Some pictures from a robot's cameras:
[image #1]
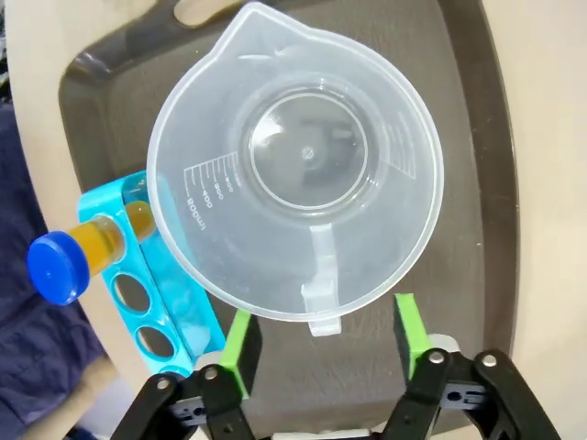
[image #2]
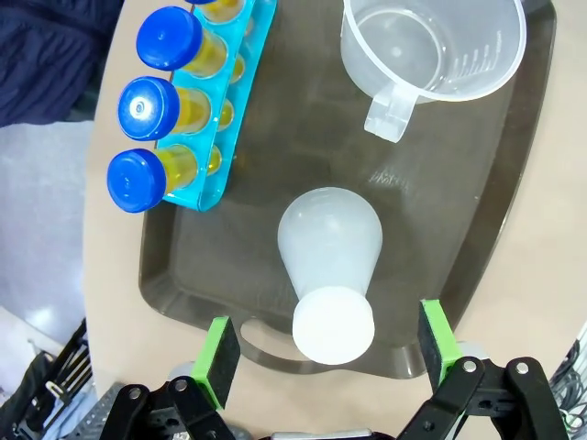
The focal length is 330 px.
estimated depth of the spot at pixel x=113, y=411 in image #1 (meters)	1.694
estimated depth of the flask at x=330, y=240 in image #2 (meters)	0.195
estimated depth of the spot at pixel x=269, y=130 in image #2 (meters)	0.256
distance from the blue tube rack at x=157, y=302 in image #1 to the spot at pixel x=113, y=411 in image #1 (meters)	2.196
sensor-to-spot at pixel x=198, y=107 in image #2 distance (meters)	0.187
